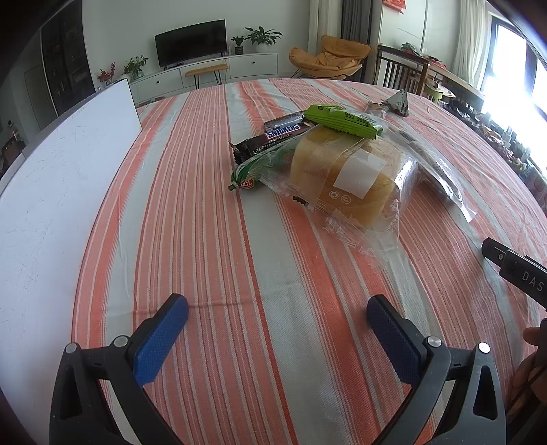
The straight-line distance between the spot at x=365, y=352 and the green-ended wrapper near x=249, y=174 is 13.7 centimetres.
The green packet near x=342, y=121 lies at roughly 12.7 centimetres from the camera.
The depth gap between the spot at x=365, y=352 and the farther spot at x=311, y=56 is 141.2 centimetres.
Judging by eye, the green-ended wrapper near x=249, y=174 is 14.7 centimetres from the camera.
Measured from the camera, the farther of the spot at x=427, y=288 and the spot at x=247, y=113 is the spot at x=247, y=113.
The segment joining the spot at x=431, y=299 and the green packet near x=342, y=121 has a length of 13.7 centimetres.
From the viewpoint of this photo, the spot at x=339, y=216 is 13.0 centimetres away.
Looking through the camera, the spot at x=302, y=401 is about 7.9 centimetres away.
